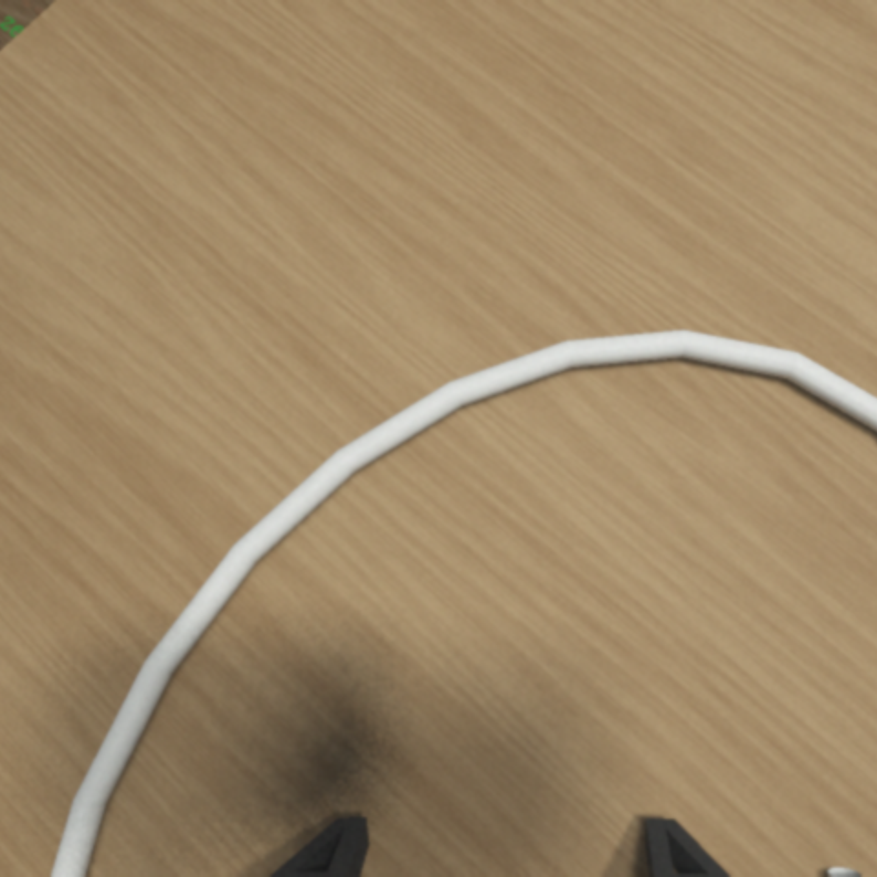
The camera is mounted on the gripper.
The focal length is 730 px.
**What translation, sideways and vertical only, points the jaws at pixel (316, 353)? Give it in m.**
Needs 0.039 m left and 0.070 m up to point at pixel (316, 353).

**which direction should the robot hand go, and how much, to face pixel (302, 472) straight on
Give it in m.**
Adjust 0.040 m left and 0.049 m up.

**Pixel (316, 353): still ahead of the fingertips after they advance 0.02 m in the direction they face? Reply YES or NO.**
YES.

